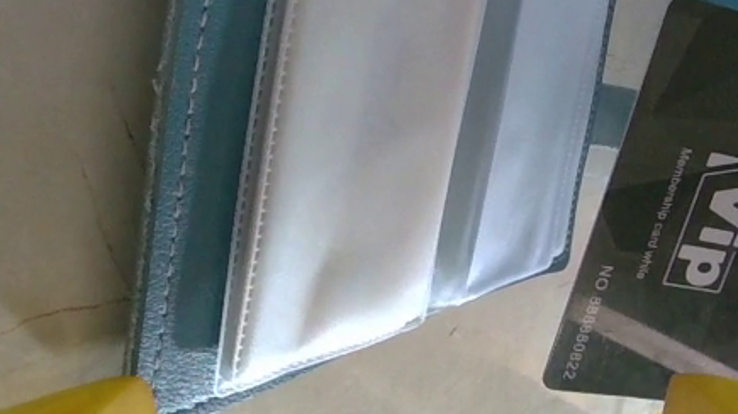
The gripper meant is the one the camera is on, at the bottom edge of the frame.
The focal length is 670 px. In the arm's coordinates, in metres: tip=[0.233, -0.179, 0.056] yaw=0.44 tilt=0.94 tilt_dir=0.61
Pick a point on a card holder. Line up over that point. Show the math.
Card holder: pixel (362, 90)
Spot straight below the gripper: (267, 344)
Gap right in the picture ≈ 0.025 m
Gap up in the picture ≈ 0.038 m
Picture right, in the arm's axes = (cos(yaw), sin(yaw)) = (cos(0.44), sin(0.44)) = (0.905, 0.426)
Picture up, in the arm's axes = (-sin(yaw), cos(yaw)) = (-0.426, 0.905)
Move = gap right * picture right + gap up * picture up = 0.025 * (0.905, 0.426) + 0.038 * (-0.426, 0.905) = (0.006, 0.045) m
Target = tip + move = (0.233, -0.179) + (0.006, 0.045) = (0.239, -0.134) m
Distance to move = sqrt(0.006^2 + 0.045^2) = 0.045 m
Lined up to begin with (within 0.02 m)? 0.045 >= 0.02, so no
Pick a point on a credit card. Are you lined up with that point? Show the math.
Credit card: pixel (701, 209)
Spot straight below the gripper: (267, 344)
Gap right in the picture ≈ 0.078 m
Gap up in the picture ≈ 0.010 m
Picture right, in the arm's axes = (cos(yaw), sin(yaw)) = (cos(0.44), sin(0.44)) = (0.905, 0.426)
Picture up, in the arm's axes = (-sin(yaw), cos(yaw)) = (-0.426, 0.905)
Move = gap right * picture right + gap up * picture up = 0.078 * (0.905, 0.426) + 0.010 * (-0.426, 0.905) = (0.066, 0.042) m
Target = tip + move = (0.233, -0.179) + (0.066, 0.042) = (0.299, -0.137) m
Distance to move = sqrt(0.066^2 + 0.042^2) = 0.078 m
Lined up (within 0.02 m)? 0.078 >= 0.02, so no
